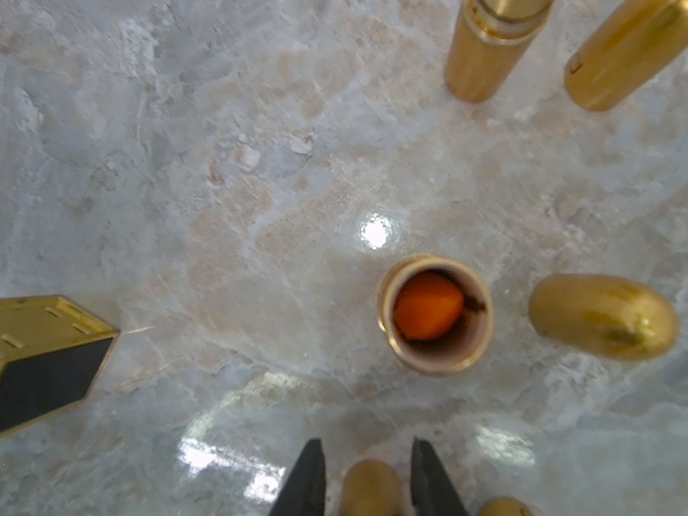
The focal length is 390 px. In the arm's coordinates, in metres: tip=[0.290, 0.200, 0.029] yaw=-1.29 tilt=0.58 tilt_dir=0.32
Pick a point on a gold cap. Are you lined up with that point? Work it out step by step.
Gold cap: pixel (659, 20)
Where the gripper would land: (377, 433)
Offset right in the picture: about 0.064 m
Offset up in the picture: about 0.096 m
Picture right, in the arm's axes = (cos(yaw), sin(yaw)) = (cos(-1.29), sin(-1.29)) = (0.277, -0.961)
Picture up, in the arm's axes = (-sin(yaw), cos(yaw)) = (0.961, 0.277)
Move = offset right * picture right + offset up * picture up = 0.064 * (0.277, -0.961) + 0.096 * (0.961, 0.277) = (0.110, -0.035) m
Target = tip + move = (0.290, 0.200) + (0.110, -0.035) = (0.400, 0.165) m
Length of the move = sqrt(0.110^2 + (-0.035)^2) = 0.115 m
Lined up (within 0.02 m)? 0.115 >= 0.02, so no
